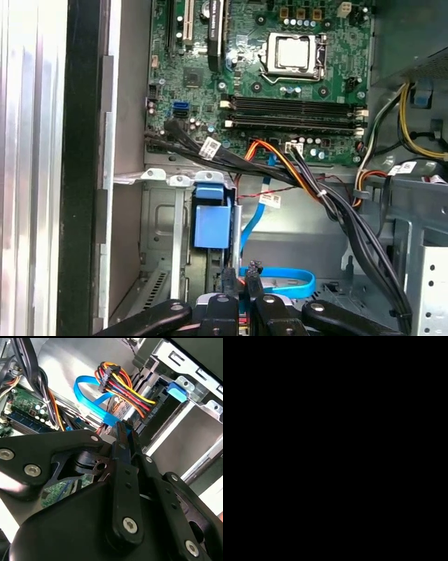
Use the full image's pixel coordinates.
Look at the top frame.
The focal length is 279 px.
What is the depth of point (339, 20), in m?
0.307
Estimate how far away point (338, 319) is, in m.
0.105
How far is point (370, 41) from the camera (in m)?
0.310
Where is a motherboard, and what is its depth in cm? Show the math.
Pixel: (280, 71)
Opposite edges: (149, 73), (367, 83)
Size in the image = √((367 − 149)² + (83 − 73)²) = 218 px
Actual size ≈ 24.4 cm
Depth = focal length × actual size ÷ size in the image = 279 × 24.4 ÷ 218 = 31.2 cm
